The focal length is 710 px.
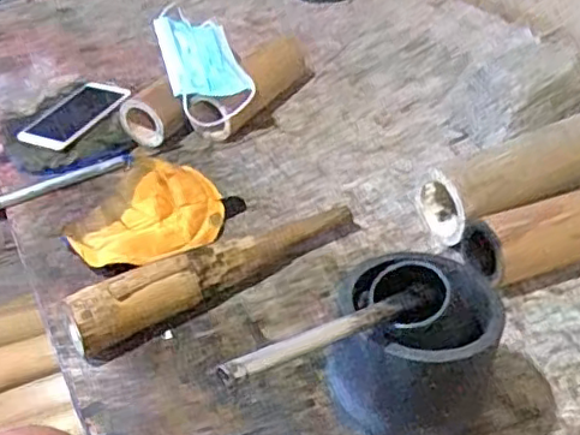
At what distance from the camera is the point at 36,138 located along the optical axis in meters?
0.79

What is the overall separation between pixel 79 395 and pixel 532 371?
34.6 cm

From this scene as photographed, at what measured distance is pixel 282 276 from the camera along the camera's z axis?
0.62 metres

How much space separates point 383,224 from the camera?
691mm

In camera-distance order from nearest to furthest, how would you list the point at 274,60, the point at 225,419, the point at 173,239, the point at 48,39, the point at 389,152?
the point at 225,419
the point at 173,239
the point at 389,152
the point at 274,60
the point at 48,39

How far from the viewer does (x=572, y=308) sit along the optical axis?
609 millimetres

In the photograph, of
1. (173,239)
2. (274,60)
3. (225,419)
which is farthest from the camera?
(274,60)

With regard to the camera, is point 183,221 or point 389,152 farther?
point 389,152

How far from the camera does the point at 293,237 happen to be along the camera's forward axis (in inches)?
24.95

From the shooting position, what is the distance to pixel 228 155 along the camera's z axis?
2.580ft

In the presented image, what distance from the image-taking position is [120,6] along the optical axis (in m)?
1.10

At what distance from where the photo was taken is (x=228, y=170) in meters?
0.76

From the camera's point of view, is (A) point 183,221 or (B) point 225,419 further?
(A) point 183,221

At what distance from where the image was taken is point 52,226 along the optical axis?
0.67 meters

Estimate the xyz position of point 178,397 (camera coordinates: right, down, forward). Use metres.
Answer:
(-0.085, 0.136, 0.520)

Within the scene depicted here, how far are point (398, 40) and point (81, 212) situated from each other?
534 millimetres

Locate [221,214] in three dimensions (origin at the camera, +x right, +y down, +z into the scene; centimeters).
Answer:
(-6.9, -0.3, 69.4)

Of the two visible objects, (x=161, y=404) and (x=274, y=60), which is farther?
(x=274, y=60)

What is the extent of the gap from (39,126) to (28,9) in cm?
33.8

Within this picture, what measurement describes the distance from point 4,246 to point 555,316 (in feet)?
3.80

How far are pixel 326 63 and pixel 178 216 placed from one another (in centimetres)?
39.7

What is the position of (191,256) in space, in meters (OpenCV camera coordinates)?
(-0.083, 0.033, 0.581)

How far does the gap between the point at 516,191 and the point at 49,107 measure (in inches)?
20.61
